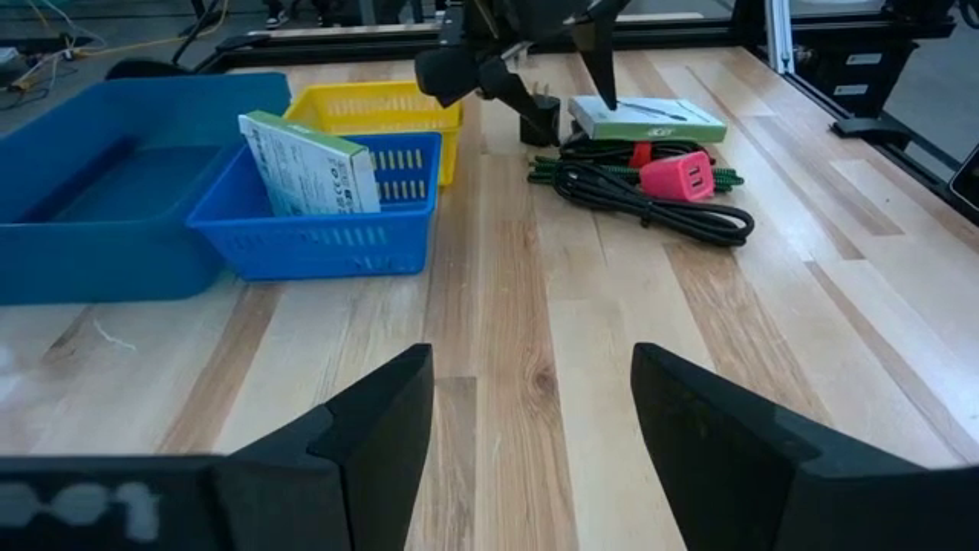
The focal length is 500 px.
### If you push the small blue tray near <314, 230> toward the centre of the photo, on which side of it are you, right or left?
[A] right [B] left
[B]

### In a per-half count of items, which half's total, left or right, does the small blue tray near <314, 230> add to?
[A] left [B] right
[A]

